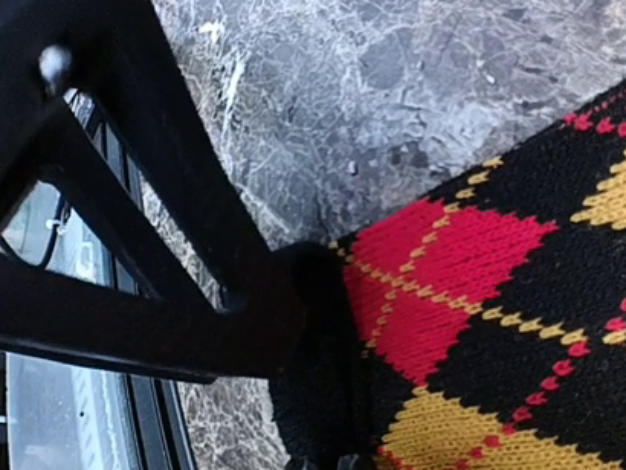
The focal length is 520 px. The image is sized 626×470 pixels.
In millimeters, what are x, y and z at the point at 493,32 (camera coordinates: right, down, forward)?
(35, -39, 92)

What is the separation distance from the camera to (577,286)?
0.219 feet

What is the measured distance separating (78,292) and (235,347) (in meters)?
0.030

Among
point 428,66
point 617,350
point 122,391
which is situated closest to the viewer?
point 617,350

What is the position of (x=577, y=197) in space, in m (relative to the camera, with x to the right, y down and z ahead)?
(0.038, -0.005, 0.069)

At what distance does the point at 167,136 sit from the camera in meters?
0.083

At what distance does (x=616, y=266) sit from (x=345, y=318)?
56 mm

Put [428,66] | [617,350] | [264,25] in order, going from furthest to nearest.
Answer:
[264,25], [428,66], [617,350]

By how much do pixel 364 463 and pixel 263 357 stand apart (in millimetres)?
27

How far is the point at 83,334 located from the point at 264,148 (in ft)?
0.316

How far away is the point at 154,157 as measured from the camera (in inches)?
3.39

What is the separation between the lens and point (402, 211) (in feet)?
0.321

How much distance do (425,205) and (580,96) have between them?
0.111 feet

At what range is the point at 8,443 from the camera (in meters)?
0.555

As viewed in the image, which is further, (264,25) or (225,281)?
(264,25)

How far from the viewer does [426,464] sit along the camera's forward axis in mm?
82

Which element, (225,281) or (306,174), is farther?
(306,174)

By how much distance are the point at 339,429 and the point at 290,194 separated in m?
0.065

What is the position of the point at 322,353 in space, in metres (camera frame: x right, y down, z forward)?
(0.002, 0.024, 0.104)

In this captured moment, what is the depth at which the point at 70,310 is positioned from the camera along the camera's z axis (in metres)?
0.067

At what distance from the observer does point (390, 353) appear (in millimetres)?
94

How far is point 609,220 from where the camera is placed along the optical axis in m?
0.064

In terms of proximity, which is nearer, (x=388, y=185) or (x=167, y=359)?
(x=167, y=359)
